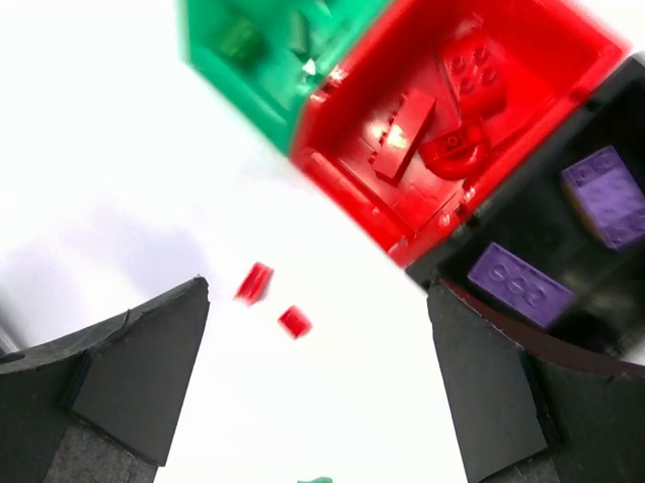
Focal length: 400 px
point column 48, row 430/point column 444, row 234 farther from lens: Point column 444, row 234
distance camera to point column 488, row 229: 30.1 cm
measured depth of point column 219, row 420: 36.5 cm
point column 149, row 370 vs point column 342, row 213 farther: Point column 342, row 213
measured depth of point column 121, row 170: 37.0 cm
